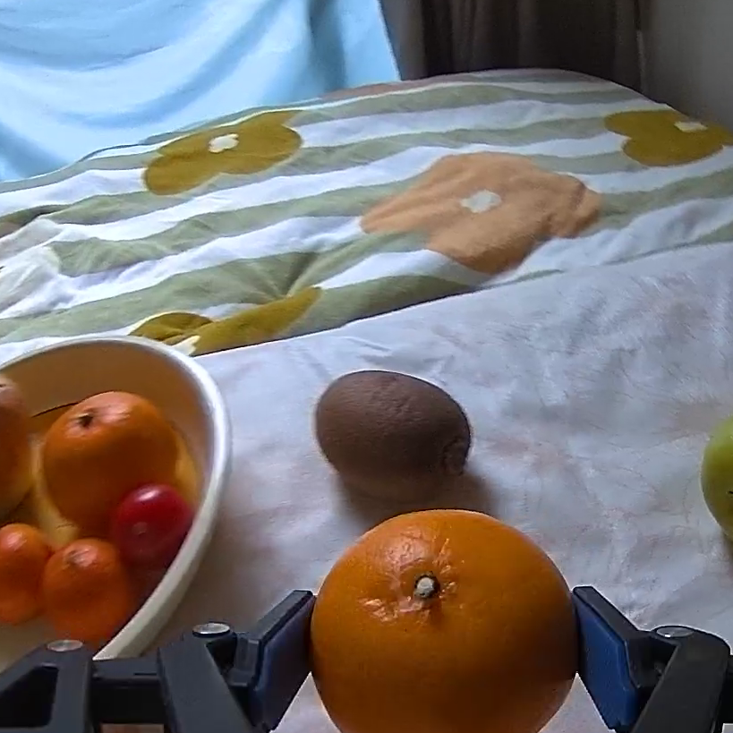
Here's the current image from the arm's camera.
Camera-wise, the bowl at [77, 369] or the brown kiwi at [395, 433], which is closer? The brown kiwi
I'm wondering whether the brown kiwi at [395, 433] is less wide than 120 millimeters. Yes
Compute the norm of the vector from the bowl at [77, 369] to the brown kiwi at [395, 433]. 171 millimeters
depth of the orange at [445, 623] 119 millimeters
